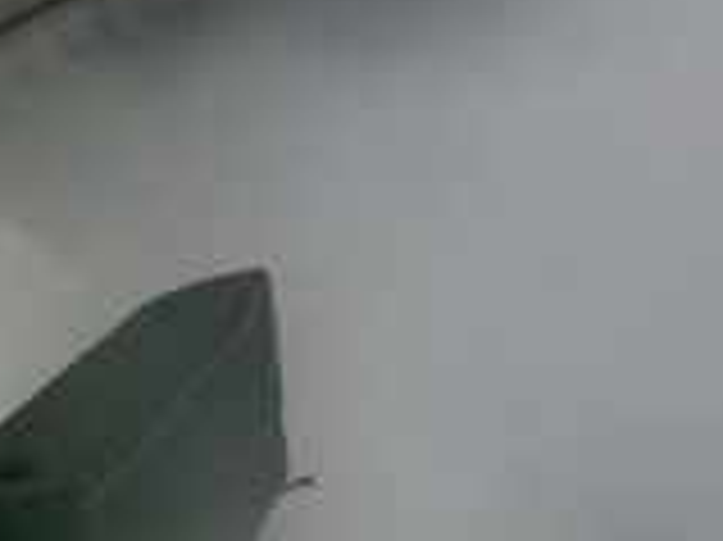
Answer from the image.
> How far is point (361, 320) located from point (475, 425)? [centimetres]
4.1 cm
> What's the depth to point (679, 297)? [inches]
7.8 in
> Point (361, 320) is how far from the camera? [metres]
0.222 m
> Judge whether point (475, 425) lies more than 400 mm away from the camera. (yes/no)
No
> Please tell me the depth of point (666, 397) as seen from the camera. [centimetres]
18.2 cm
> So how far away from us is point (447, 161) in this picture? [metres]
0.254 m
